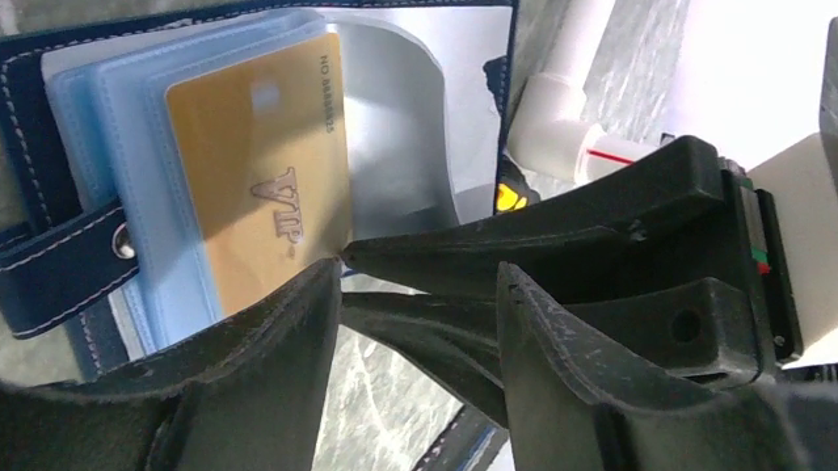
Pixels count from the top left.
The off-center distance of the card holder at (54, 268) from the gripper centerline is 7.7 cm to the left.
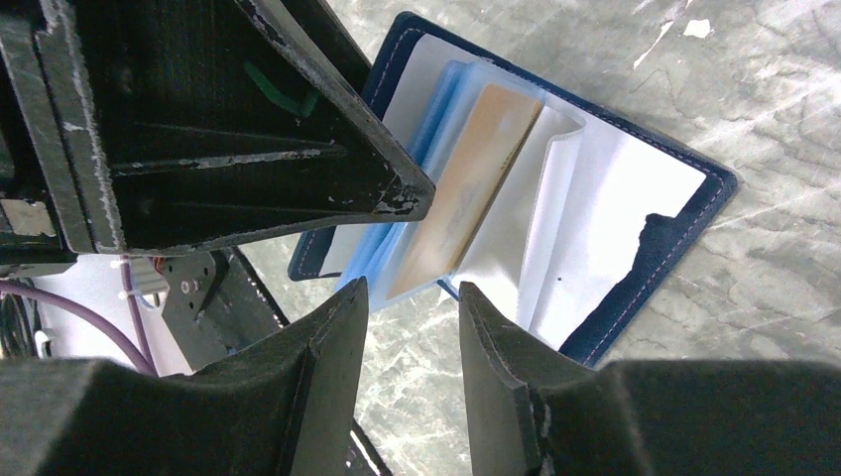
The off-center distance of the tan credit card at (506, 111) from the gripper centerline is 3.2 cm to the right.
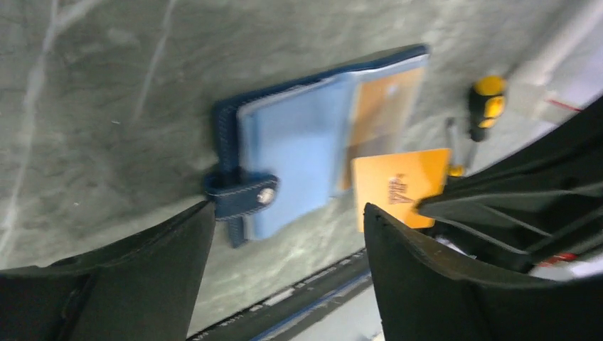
The off-center distance of the orange-yellow credit card at (396, 177) from the gripper centerline is 6.5 cm to the right.
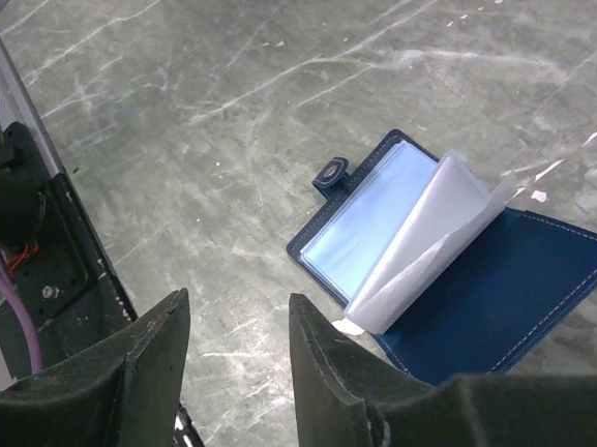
The off-center distance of the card holder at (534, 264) from the gripper centerline is 14.7 cm to the right.
